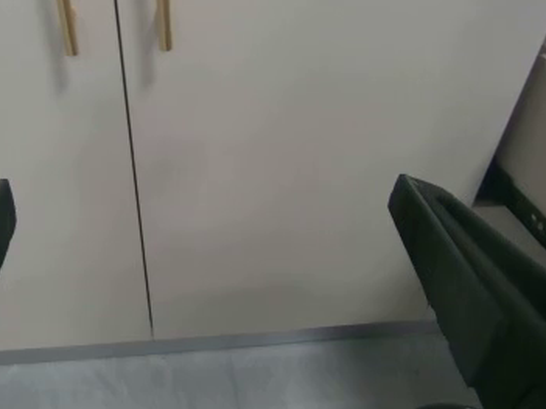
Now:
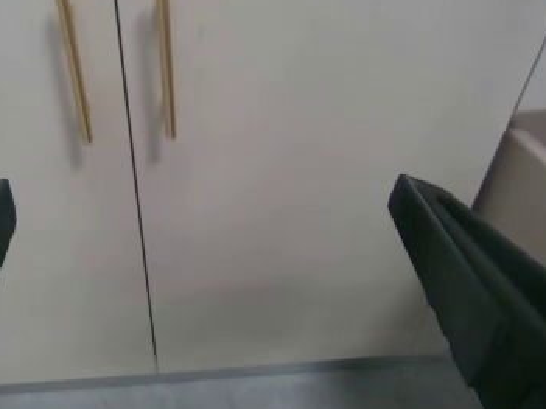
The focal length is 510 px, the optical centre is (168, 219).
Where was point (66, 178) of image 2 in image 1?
[50, 108]
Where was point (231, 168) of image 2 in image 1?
[233, 98]
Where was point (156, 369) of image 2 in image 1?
[151, 335]
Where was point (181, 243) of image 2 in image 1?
[178, 188]
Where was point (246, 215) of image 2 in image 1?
[250, 155]
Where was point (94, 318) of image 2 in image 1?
[84, 277]
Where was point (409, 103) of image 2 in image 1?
[432, 19]
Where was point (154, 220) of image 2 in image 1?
[149, 160]
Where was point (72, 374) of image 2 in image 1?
[61, 343]
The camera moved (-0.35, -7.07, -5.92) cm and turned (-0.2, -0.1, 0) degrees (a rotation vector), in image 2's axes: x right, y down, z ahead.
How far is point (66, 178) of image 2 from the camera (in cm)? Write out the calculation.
Match in image 1: (50, 108)
Lens distortion: small
Without the rotation = (50, 108) rotated by (0.2, 0.1, 0) degrees = (51, 106)
Shift in y = 106 - 178 = -72 px
Pixels from centre = 106 - 219 = -113 px
Depth = (focal length * move down - pixels from centre * move ahead) / shift = (510 * (-7.07) - (-113) * (-5.92)) / (-72) = (-3605.7 - 668.96) / (-72) = -4274.66 / (-72) = 59.4 cm
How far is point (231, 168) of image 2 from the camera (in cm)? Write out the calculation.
Match in image 1: (233, 98)
Lens distortion: small
Without the rotation = (233, 98) rotated by (0.2, 0.1, 0) degrees = (234, 96)
Shift in y = 96 - 168 = -72 px
Pixels from centre = 96 - 219 = -123 px
Depth = (focal length * move down - pixels from centre * move ahead) / shift = (510 * (-7.07) - (-123) * (-5.92)) / (-72) = (-3605.7 - 728.16) / (-72) = -4333.86 / (-72) = 60.2 cm
